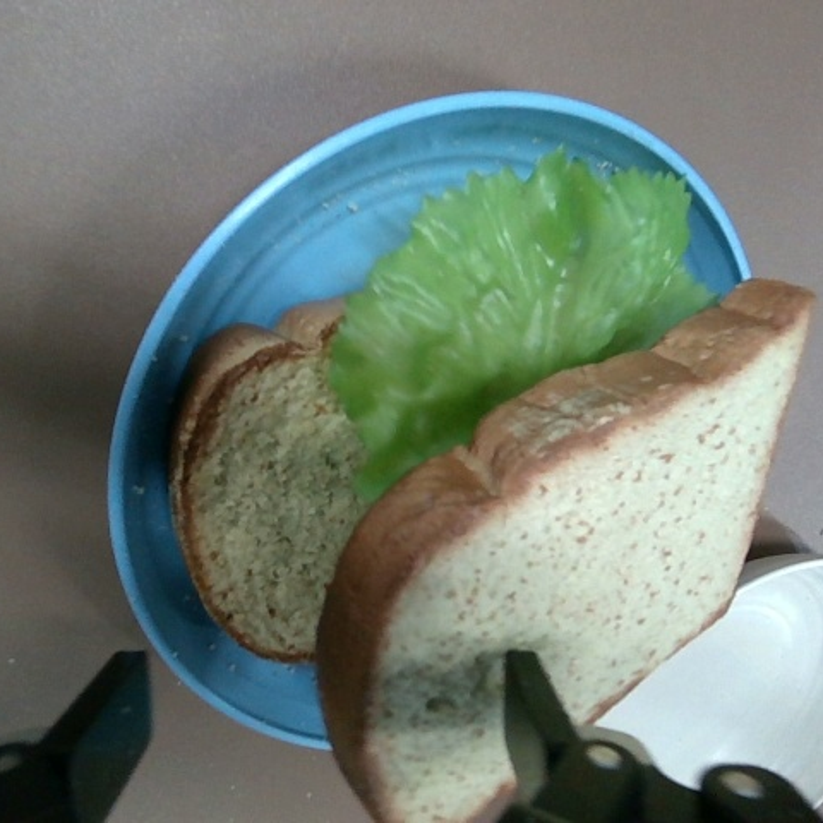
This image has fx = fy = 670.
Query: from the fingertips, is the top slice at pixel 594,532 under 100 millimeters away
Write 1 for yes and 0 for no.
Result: 1
